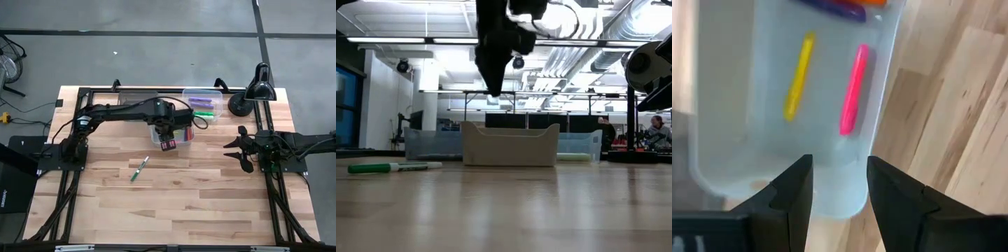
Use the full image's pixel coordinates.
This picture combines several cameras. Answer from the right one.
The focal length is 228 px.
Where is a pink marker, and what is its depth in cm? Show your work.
Position in the image: (853, 89)
Opposite edges: (845, 135), (862, 44)
Size in the image = sqrt((862 - 845)**2 + (135 - 44)**2) = 93 px
Actual size ~ 8.8 cm
Depth = focal length * actual size / size in the image = 228 * 8.8 / 93 = 21.6 cm
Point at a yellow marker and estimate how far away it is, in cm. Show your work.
Position in the image: (799, 75)
Opposite edges: (786, 120), (813, 33)
Size in the image = sqrt((813 - 786)**2 + (120 - 33)**2) = 91 px
Actual size ~ 8.9 cm
Depth = focal length * actual size / size in the image = 228 * 8.9 / 91 = 22.3 cm
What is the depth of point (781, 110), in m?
0.23
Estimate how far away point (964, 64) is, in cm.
20.5
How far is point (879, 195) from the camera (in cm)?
9.0
